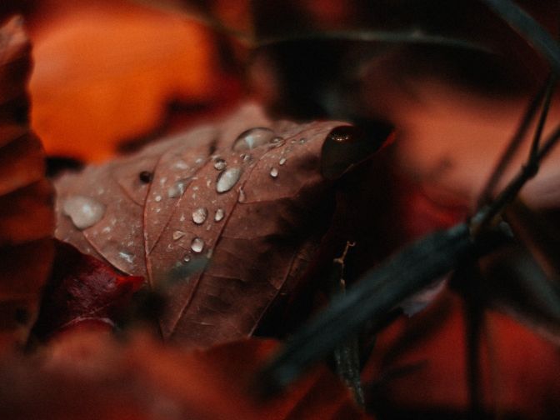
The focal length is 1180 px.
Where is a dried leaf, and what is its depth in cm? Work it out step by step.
Position in the image: (207, 218)
Edge pixels: (59, 238), (332, 198)
Apparent size = sqrt((332 - 59)**2 + (238 - 198)**2) = 276 px
True size ~ 4.2 cm
Depth = focal length * true size / apparent size = 1180 * 4.2 / 276 = 18.0 cm
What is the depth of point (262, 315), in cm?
17.3
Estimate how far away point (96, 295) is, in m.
0.175
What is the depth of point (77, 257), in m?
0.180
